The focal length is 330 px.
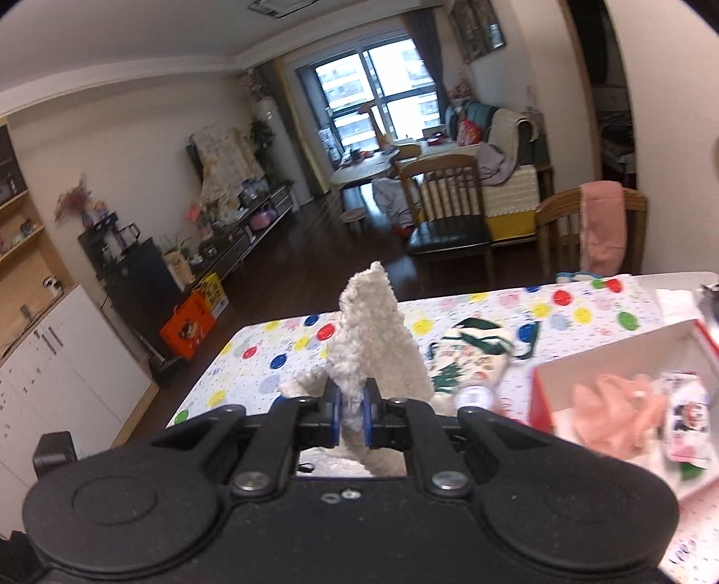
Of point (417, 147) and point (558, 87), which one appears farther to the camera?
point (417, 147)

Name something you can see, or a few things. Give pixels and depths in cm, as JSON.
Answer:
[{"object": "pink cloth", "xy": [616, 413], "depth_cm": 27.6}]

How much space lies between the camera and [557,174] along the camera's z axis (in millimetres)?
1648

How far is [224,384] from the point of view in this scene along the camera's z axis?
0.70 m

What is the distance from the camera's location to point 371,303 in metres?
0.13

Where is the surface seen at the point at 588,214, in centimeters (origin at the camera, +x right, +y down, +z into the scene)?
(75.1, -29.0, 84.2)

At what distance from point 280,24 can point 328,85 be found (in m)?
1.34

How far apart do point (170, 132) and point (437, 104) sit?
3.38m

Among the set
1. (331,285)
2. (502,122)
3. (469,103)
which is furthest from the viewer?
(469,103)

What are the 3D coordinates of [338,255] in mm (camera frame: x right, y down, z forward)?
(-119, -440, 2907)

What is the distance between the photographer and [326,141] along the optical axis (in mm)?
4614

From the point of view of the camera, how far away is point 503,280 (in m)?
1.75

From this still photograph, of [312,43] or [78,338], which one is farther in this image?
[312,43]

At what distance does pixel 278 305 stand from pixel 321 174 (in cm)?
291.1

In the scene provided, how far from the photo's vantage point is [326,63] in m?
3.91

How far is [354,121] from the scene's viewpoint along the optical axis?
4370 mm

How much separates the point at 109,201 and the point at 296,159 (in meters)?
2.93

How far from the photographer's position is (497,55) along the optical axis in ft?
6.05
